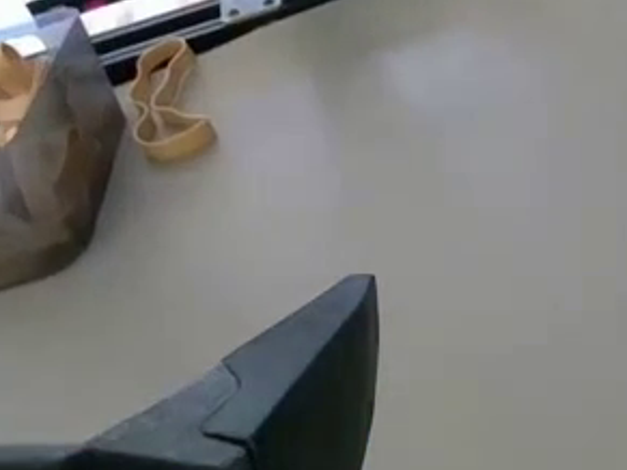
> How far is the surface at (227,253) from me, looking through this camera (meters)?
0.403 m.
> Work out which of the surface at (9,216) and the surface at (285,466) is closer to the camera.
The surface at (285,466).
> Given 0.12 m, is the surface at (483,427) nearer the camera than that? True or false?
False.
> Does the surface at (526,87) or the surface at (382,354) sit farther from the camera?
The surface at (526,87).
